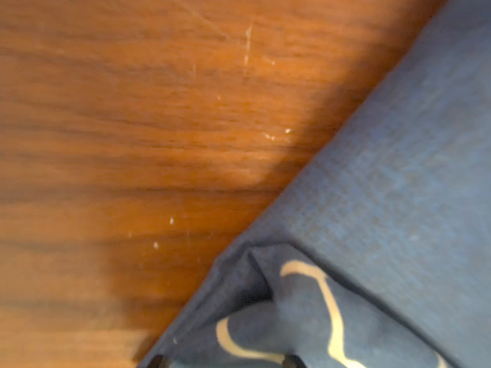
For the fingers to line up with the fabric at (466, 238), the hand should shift 78mm right.
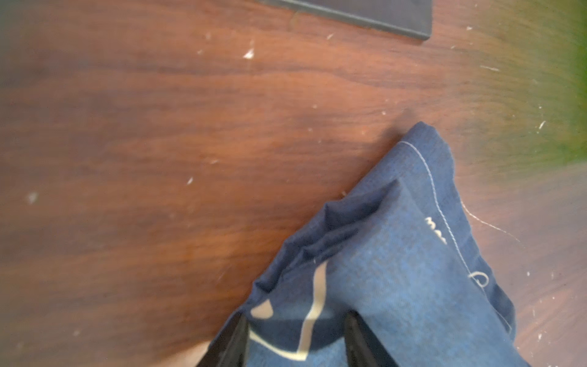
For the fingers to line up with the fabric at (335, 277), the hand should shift 16mm right.
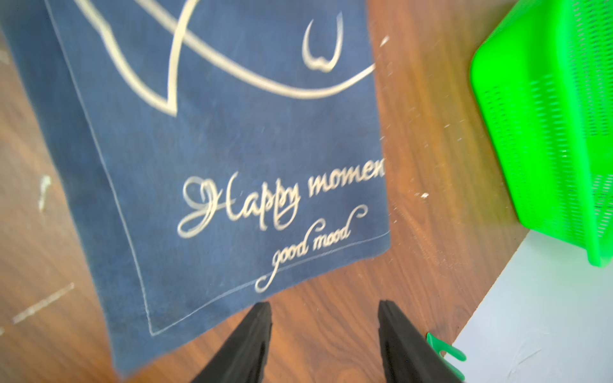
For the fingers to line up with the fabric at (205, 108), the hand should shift 70mm left.
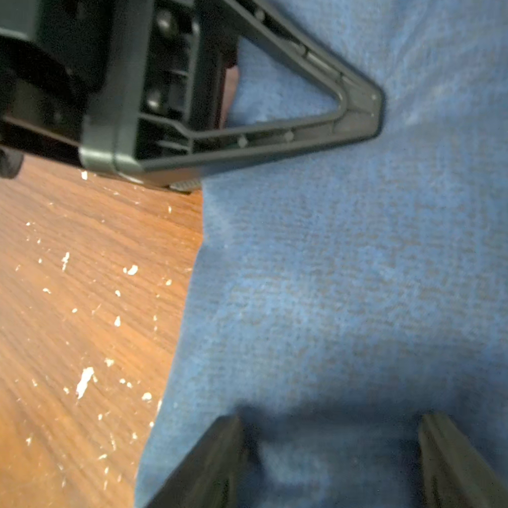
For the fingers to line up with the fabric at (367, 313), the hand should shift 17mm right.
